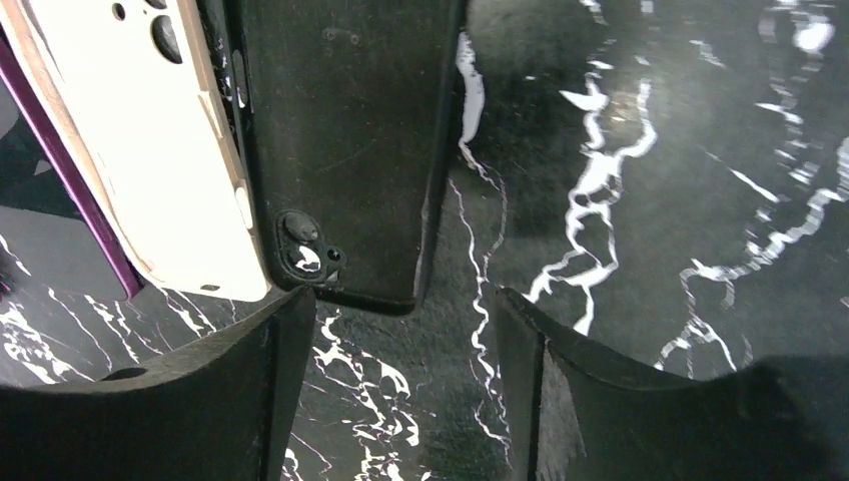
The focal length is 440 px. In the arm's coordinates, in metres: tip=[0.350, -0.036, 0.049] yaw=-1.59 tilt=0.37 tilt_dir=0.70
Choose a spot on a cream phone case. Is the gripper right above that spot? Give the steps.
Cream phone case: pixel (116, 69)
Where the gripper would land: (428, 236)
Offset right in the image ~ -0.119 m
Offset up in the image ~ 0.063 m
Image right, in the arm's axes = (cos(yaw), sin(yaw)) = (cos(-1.59), sin(-1.59)) = (-0.019, -1.000)
Image up, in the arm's axes = (-sin(yaw), cos(yaw)) = (1.000, -0.019)
Move = offset right * image right + offset up * image up = -0.119 * (-0.019, -1.000) + 0.063 * (1.000, -0.019) = (0.065, 0.118) m
Target = tip + move = (0.350, -0.036) + (0.065, 0.118) = (0.415, 0.082) m
Distance to move = sqrt(0.065**2 + 0.118**2) = 0.135 m
Lined up (within 0.02 m)? 0.135 >= 0.02, so no
